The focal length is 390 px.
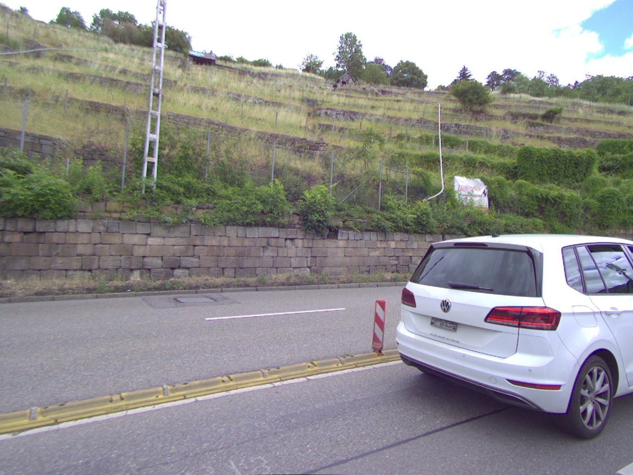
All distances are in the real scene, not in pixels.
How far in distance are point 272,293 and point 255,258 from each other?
2.05 metres

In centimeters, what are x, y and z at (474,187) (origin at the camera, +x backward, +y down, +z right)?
(-1811, -220, 722)

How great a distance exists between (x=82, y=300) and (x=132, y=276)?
5.67ft

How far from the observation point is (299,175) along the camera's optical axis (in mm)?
14818

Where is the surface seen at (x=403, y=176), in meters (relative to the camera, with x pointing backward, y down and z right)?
(-18.44, -2.76, 4.05)

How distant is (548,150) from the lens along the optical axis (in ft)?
74.8

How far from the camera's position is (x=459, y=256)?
2.87 meters

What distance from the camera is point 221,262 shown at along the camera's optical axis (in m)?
11.0

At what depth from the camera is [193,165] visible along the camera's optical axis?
11.9 m

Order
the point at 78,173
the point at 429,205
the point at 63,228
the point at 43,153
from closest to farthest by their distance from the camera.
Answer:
1. the point at 63,228
2. the point at 78,173
3. the point at 43,153
4. the point at 429,205

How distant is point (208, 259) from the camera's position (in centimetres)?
1080

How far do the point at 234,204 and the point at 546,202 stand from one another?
51.6 ft

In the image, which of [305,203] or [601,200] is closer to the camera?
[305,203]

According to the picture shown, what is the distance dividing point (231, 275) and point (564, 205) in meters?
17.1

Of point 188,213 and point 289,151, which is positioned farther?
point 289,151

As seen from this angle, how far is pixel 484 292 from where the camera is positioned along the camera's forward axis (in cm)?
273

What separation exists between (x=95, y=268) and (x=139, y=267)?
0.98 metres

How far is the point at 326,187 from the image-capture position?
14482mm

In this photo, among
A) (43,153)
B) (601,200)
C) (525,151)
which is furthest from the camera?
(525,151)

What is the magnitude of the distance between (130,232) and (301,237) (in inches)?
198

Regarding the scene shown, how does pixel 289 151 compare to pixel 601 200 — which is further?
pixel 601 200

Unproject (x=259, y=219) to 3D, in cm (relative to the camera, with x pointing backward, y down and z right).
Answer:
(-1188, -54, -176)

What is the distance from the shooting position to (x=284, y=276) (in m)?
11.6
